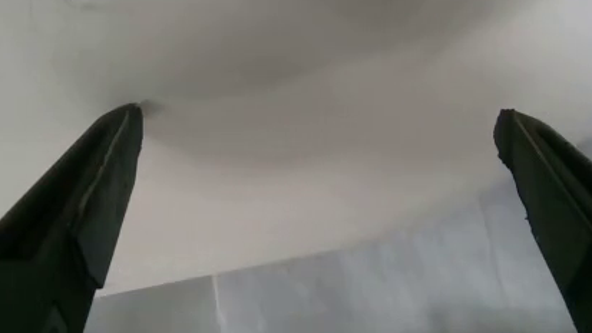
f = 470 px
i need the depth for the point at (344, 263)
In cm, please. 80.6 centimeters.
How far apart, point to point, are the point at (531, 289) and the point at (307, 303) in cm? 37.6 centimeters.
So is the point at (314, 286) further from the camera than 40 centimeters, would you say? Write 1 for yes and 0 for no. 1
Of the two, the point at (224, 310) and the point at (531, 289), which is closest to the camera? The point at (531, 289).
